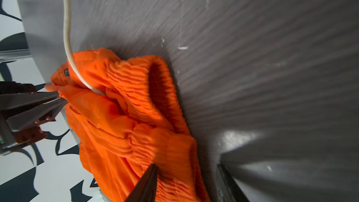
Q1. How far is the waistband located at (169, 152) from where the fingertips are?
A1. The waistband located at (169, 152) is 0.7in away.

